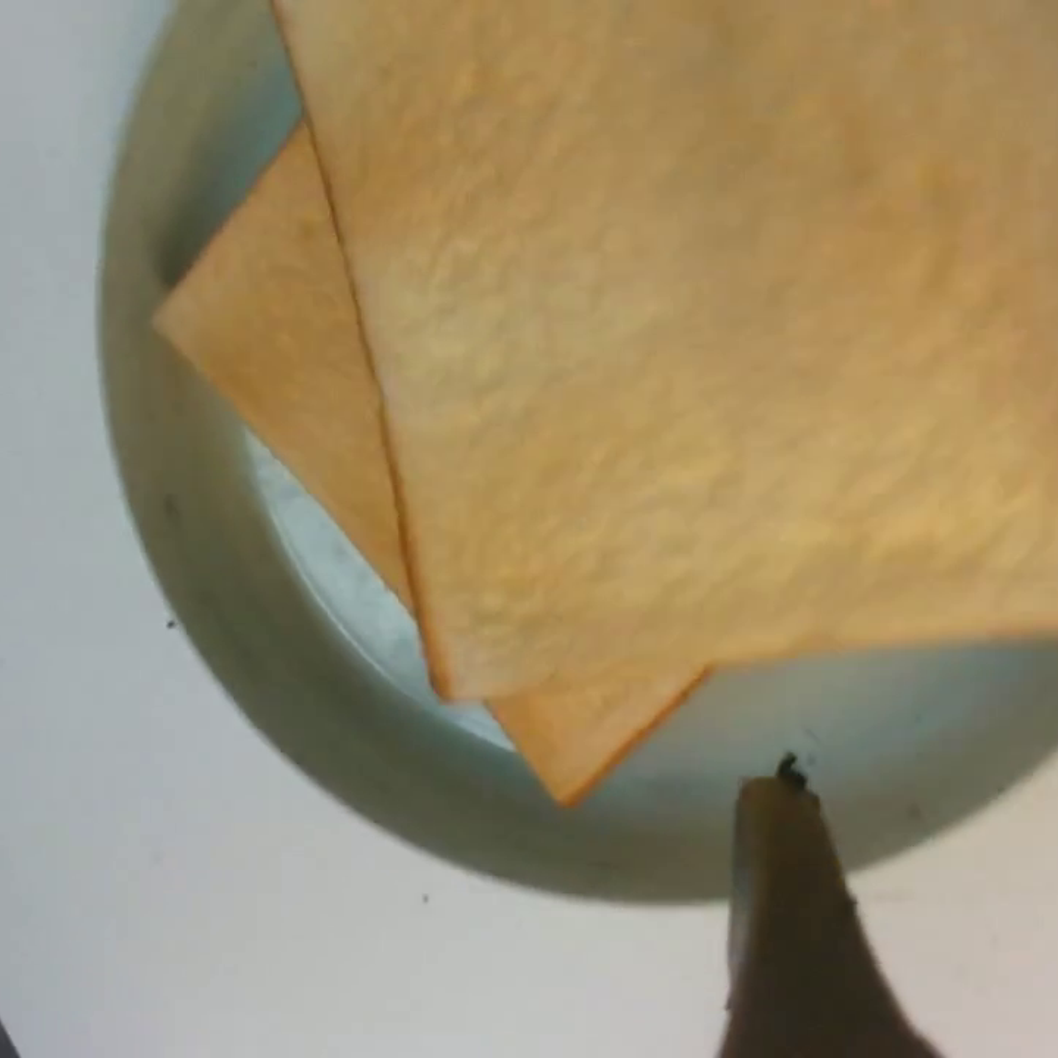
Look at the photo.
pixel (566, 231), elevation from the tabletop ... 3.8 centimetres
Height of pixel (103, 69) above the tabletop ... 0.0 centimetres
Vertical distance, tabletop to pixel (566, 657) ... 3.7 centimetres
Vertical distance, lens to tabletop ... 22.4 centimetres
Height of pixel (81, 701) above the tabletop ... 0.0 centimetres
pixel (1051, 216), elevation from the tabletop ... 3.9 centimetres
